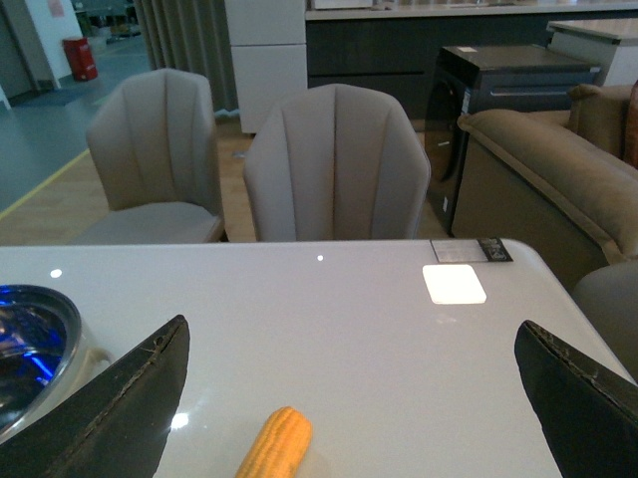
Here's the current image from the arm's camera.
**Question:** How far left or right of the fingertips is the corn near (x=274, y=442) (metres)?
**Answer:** left by 0.051

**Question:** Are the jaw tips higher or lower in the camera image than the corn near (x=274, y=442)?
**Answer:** higher

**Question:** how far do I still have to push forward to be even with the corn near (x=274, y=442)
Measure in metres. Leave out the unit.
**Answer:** 0.152

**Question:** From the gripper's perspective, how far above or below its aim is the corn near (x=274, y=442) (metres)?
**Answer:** down by 0.280

